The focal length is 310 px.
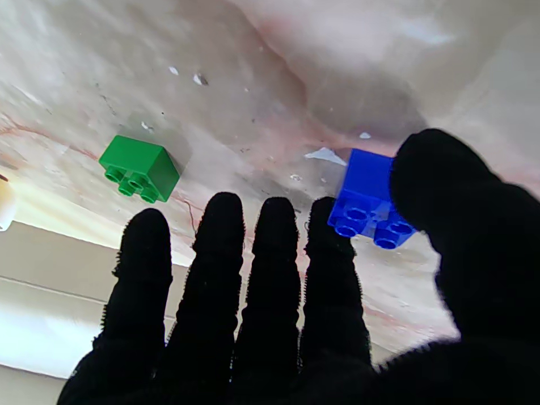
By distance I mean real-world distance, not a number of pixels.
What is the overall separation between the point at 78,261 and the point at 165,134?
10.22 inches

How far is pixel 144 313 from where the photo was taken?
0.10 m

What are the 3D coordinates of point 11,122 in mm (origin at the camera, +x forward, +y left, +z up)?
(213, 185, 57)

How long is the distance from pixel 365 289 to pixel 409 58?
221 millimetres

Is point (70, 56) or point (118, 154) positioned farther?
point (118, 154)

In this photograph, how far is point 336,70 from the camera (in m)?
0.09

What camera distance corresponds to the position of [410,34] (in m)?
0.08

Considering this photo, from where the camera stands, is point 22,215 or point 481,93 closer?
point 481,93

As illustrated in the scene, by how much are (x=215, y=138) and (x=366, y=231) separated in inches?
3.12

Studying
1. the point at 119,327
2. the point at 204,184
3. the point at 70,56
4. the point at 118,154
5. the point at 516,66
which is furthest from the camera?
the point at 204,184

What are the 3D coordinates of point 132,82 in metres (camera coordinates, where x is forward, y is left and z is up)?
(0.130, 0.059, 0.051)

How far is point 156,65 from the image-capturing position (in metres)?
0.12

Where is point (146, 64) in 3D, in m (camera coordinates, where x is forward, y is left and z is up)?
(0.118, 0.048, 0.053)

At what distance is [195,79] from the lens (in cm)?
11.5

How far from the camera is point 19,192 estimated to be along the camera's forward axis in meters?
0.35

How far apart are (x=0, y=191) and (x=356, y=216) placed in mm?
405

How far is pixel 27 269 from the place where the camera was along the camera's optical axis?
0.31 meters

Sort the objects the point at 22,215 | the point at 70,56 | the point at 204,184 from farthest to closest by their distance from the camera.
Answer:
the point at 22,215, the point at 204,184, the point at 70,56

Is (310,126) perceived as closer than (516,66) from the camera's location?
No

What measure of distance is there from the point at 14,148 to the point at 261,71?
27.1 centimetres

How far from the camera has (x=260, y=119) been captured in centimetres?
12.3

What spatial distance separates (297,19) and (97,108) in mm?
122

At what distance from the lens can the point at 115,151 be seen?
6.71 inches
